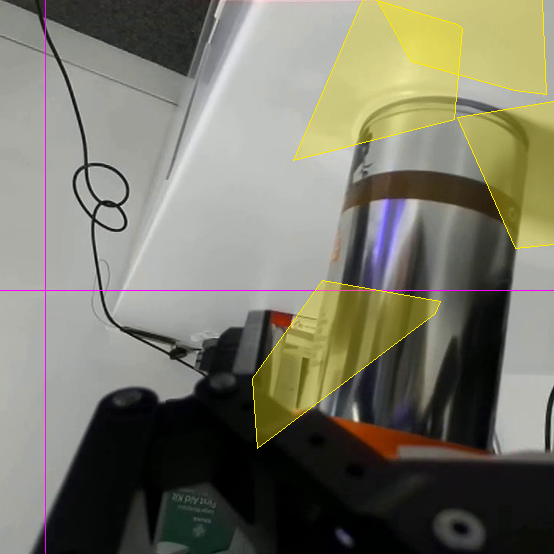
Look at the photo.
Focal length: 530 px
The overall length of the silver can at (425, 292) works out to 125 millimetres.
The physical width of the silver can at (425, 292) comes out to 68 millimetres.
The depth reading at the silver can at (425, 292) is 183 millimetres.
